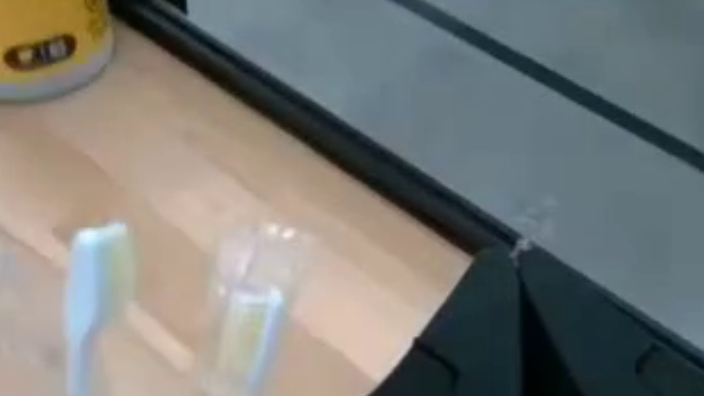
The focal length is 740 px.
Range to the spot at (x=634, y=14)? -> About 215.4 cm.
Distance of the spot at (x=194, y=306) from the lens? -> About 40.4 cm.
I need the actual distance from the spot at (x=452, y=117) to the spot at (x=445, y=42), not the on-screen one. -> About 29.5 cm.
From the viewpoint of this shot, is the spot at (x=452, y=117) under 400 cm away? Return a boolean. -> True
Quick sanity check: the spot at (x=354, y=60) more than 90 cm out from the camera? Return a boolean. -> True
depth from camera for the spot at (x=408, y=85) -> About 183.4 cm.
